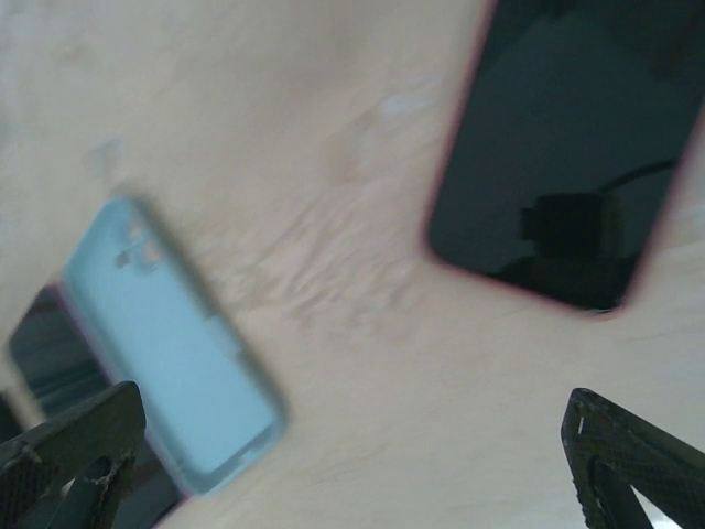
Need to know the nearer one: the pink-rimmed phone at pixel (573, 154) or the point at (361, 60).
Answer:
the pink-rimmed phone at pixel (573, 154)
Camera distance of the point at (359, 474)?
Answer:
186 mm
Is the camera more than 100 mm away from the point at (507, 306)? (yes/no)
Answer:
yes
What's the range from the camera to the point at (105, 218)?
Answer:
237 mm
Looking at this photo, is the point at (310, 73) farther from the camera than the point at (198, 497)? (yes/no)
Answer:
no
